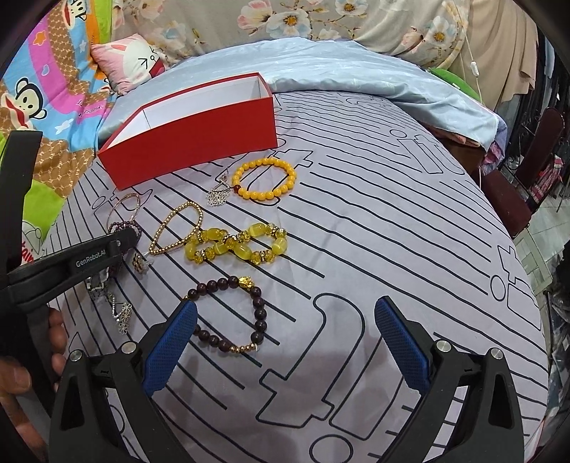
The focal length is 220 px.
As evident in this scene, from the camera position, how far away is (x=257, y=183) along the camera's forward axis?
214mm

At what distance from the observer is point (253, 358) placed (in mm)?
122

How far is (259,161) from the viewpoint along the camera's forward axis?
0.227 metres

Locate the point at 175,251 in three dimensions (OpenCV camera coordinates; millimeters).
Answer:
(-96, 10, 174)

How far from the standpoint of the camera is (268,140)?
9.48 inches

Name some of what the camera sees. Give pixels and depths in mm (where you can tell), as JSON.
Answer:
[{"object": "dark brown bead bracelet", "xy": [232, 313]}, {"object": "pale blue quilt", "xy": [356, 78], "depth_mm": 374}, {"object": "grey bedsheet", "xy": [392, 232], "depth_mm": 168}]

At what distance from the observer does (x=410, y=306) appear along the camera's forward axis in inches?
5.19

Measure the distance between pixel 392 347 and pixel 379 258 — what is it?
81mm

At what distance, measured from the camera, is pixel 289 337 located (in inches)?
5.07

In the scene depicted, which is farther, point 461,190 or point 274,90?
point 274,90

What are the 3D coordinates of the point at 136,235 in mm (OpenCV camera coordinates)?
(-145, -4, 178)

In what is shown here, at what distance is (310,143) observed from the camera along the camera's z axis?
250mm

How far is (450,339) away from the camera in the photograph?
4.43 inches

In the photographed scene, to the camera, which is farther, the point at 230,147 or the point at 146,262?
the point at 230,147

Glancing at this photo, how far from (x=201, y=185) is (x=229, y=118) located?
0.263 ft

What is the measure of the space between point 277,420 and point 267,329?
0.060 m

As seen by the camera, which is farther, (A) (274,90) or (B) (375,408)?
(A) (274,90)

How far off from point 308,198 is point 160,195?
165 millimetres
